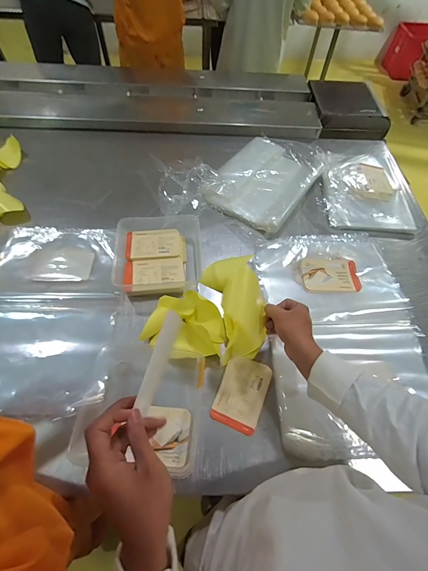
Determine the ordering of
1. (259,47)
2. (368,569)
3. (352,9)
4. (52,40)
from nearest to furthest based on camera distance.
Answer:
(368,569)
(259,47)
(52,40)
(352,9)

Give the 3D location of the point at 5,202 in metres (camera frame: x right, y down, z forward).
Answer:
(-0.564, -0.223, 0.759)

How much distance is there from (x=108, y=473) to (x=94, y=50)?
7.364 ft

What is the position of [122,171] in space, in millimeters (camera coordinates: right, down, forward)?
(-303, -375, 926)

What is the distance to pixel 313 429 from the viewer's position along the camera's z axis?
0.497 metres

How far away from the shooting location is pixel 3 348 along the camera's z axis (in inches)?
21.94

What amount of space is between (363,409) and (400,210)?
67.8cm

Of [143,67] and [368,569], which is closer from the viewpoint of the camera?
[368,569]

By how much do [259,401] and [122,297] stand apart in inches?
14.51

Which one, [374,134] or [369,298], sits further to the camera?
[374,134]

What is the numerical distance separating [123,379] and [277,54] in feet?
5.786

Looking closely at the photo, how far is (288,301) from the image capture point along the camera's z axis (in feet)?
1.740

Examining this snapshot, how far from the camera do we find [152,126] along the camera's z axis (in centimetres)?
100.2

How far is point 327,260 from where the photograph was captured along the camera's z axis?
0.704 meters

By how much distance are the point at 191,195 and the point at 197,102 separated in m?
0.533

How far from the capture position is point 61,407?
528 millimetres

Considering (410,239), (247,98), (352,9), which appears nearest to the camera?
(410,239)

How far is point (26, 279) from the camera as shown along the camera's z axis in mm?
662

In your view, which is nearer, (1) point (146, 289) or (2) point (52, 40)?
(1) point (146, 289)

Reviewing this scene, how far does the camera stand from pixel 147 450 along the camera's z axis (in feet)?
0.938

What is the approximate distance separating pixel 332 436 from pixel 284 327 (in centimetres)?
21.8

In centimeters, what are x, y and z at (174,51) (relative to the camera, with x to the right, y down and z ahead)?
(-20.7, -122.4, 147.4)

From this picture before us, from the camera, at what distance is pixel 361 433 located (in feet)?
1.238
